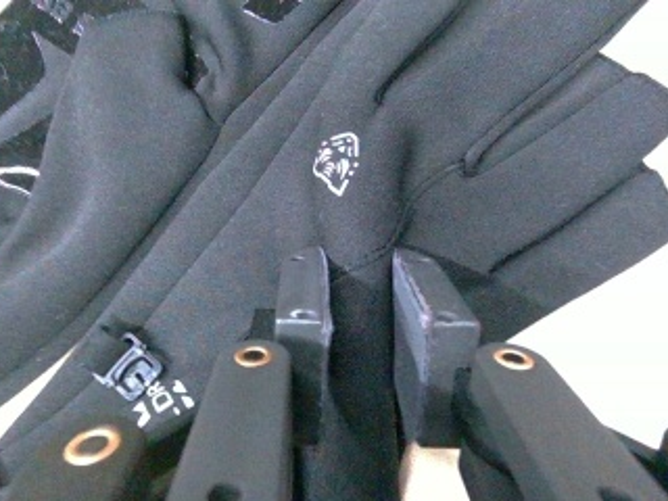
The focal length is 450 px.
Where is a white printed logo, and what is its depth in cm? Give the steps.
Location: (337, 161)
Endpoints: (326, 182), (350, 134)
Apparent span = √((350 − 326)² + (182 − 134)²) = 54 px
Physical span ≈ 1.1 cm
Distance from the camera = focal length × physical span / apparent span = 450 × 1.1 / 54 = 9.2 cm
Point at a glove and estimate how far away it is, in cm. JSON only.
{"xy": [410, 117], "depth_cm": 9.5}
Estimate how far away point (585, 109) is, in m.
0.09
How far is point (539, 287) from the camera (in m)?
0.09
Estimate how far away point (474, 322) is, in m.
0.07
